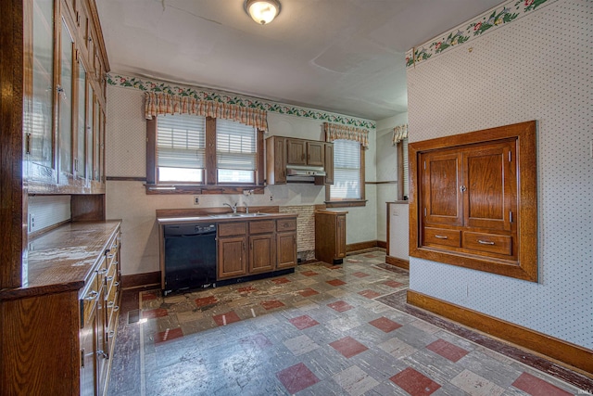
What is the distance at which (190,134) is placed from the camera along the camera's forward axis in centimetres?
407

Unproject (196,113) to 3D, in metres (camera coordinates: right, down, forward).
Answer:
(-1.46, -1.24, 4.01)

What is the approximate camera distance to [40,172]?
1199mm

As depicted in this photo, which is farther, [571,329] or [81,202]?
[81,202]

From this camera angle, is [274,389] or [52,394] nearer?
[52,394]

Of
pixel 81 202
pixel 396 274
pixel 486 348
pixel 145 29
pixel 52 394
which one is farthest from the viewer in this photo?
pixel 396 274

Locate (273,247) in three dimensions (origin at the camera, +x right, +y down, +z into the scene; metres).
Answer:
(-0.34, 0.74, 4.10)

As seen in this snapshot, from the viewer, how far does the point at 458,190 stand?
8.85 feet

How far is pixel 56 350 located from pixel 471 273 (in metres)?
2.98

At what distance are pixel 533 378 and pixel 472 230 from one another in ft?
3.89

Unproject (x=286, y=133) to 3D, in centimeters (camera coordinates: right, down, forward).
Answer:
(-17, -117, 491)

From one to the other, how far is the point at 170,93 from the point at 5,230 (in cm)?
347

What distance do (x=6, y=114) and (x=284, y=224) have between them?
11.3 feet

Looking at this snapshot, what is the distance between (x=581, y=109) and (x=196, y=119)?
4.18m

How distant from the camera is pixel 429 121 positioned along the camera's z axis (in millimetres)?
2885

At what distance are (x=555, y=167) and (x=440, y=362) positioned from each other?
1706 millimetres

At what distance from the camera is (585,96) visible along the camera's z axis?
75.6 inches

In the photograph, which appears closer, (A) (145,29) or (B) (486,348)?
(B) (486,348)

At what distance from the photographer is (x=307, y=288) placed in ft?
11.9

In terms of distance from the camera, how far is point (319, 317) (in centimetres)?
279

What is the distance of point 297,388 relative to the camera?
178 centimetres

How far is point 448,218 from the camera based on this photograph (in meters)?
2.79

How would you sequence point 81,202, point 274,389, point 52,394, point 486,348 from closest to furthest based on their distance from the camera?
1. point 52,394
2. point 274,389
3. point 486,348
4. point 81,202
